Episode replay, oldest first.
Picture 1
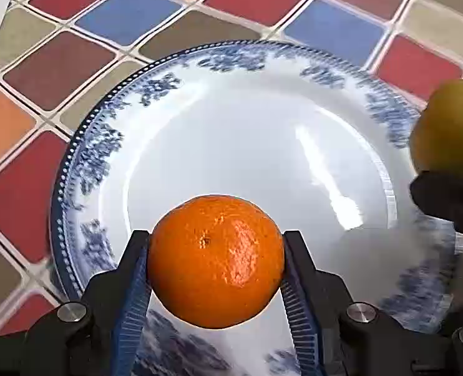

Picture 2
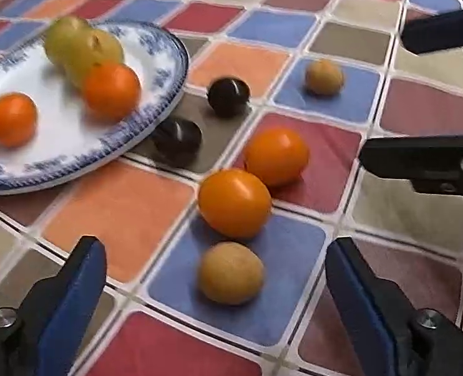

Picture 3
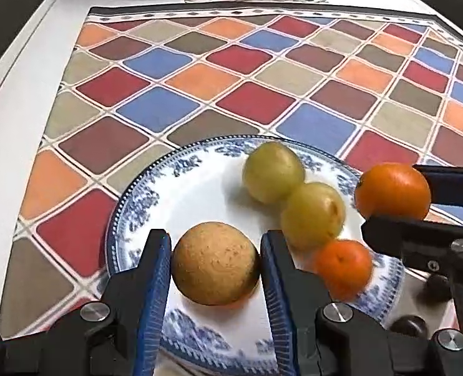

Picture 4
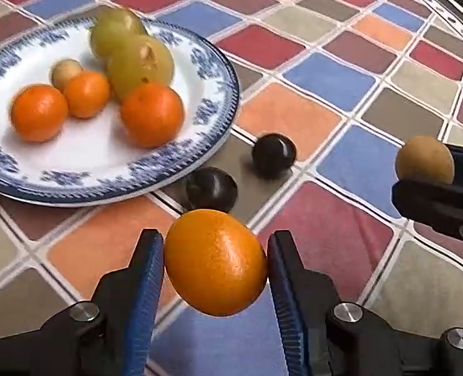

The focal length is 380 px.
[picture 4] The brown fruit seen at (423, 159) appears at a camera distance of 146 mm.
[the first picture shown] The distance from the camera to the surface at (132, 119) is 216 mm.
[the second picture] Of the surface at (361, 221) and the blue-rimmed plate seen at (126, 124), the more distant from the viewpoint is the blue-rimmed plate seen at (126, 124).
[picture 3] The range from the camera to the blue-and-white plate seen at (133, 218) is 282 mm.
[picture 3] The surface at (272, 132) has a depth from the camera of 381 mm.
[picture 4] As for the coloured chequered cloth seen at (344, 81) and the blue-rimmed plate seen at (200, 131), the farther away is the coloured chequered cloth.
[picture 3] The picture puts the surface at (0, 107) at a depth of 391 mm.
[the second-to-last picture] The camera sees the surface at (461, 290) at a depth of 103 mm.
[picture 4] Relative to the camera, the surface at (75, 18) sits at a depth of 352 mm.
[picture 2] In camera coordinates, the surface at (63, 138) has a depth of 247 mm.
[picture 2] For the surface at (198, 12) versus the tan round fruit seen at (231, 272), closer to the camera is the tan round fruit seen at (231, 272).
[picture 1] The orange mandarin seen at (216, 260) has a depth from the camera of 97 mm.
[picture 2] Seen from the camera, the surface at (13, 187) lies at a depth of 204 mm.
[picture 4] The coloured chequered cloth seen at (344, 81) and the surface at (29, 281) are 290 mm apart.
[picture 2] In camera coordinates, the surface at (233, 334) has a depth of 162 mm.
